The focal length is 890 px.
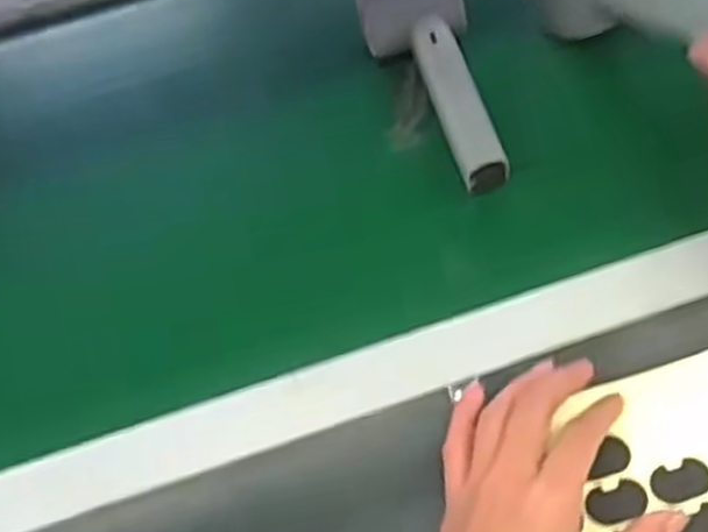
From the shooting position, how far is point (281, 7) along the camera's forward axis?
71.7 centimetres

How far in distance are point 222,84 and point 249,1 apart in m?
0.067

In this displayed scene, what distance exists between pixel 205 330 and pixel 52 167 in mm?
183

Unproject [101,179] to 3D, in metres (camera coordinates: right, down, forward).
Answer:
(-0.186, -0.063, 0.697)

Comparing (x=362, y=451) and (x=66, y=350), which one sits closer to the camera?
(x=362, y=451)

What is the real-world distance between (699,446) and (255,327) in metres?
0.461

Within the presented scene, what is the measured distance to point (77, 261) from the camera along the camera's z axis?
2.280ft

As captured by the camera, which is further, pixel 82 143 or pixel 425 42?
pixel 82 143

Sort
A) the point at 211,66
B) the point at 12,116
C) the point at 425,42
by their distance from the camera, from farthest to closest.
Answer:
the point at 211,66 → the point at 12,116 → the point at 425,42

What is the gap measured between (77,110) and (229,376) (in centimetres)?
25.2

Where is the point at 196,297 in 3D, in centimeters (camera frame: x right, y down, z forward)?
(-13.0, 2.7, 76.3)

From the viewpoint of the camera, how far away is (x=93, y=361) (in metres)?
0.709

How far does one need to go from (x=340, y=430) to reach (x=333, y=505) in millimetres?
36

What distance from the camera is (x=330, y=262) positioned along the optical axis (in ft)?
2.633

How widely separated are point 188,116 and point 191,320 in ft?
0.549

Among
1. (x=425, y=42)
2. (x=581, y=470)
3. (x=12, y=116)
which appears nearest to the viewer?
(x=581, y=470)

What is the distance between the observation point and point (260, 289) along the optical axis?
2.582ft

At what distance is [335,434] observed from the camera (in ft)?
1.419

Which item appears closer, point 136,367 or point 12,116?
point 12,116

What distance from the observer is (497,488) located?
364mm

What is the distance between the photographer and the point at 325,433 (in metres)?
0.433

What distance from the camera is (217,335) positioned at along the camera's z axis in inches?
30.57

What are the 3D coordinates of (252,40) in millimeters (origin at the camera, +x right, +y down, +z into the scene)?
(-78, -176, 722)
